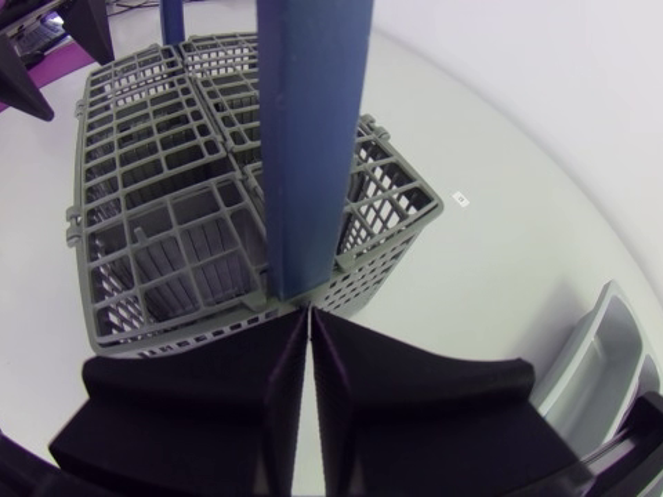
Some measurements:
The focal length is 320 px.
Q: what is distance of point (x=464, y=22) to the camera
A: About 16.4 inches.
Q: Tell me the depth offset from point (x=152, y=174) to point (x=520, y=60).
A: Approximately 10.1 inches.
Q: Tell me the distance from the camera to point (x=430, y=303).
A: Roughly 9.5 inches.
Q: What's the range from the camera to point (x=171, y=238)?
A: 4.1 inches.
Q: Estimate the camera's range to point (x=264, y=341).
A: About 2.7 inches from the camera.
Q: Need depth of point (x=46, y=285) from the camera.
A: Roughly 7.3 inches from the viewpoint.
Q: Compute the norm of the vector from point (x=430, y=303) to point (x=264, y=341).
A: Just about 7.8 inches.
Q: In three-dimensional space, how far apart are point (x=520, y=60) and point (x=464, y=22)?
A: Approximately 4.9 inches.
